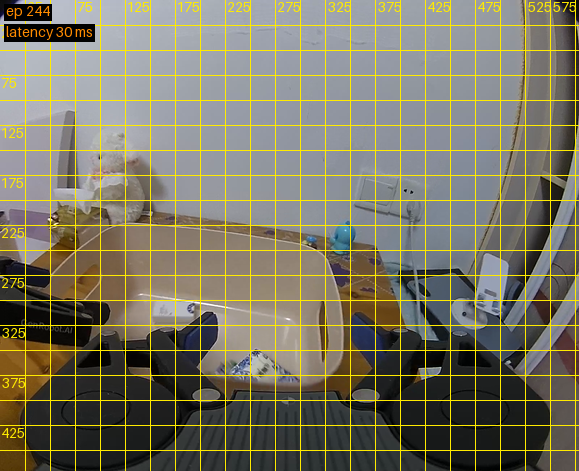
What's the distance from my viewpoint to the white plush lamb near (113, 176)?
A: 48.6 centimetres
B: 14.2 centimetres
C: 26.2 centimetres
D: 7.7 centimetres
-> A: 48.6 centimetres
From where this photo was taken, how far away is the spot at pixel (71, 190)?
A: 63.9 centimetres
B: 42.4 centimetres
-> B: 42.4 centimetres
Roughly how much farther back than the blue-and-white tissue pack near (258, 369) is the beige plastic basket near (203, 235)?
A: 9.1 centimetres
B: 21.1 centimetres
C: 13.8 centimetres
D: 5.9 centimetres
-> D: 5.9 centimetres
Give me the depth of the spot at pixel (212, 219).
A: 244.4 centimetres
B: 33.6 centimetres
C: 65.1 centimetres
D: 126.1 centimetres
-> C: 65.1 centimetres
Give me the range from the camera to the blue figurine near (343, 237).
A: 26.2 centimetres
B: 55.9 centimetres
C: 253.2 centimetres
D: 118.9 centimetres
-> B: 55.9 centimetres
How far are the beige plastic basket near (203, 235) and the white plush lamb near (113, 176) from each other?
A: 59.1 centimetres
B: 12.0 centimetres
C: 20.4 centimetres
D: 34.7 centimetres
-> D: 34.7 centimetres
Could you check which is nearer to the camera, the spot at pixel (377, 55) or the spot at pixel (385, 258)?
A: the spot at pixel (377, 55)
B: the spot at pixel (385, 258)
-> A: the spot at pixel (377, 55)
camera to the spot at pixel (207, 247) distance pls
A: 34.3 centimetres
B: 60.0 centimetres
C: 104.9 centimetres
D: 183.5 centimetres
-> A: 34.3 centimetres
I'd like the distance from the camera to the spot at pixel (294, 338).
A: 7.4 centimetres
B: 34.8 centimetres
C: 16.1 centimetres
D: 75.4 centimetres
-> B: 34.8 centimetres
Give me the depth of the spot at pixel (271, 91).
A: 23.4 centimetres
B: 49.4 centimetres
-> B: 49.4 centimetres
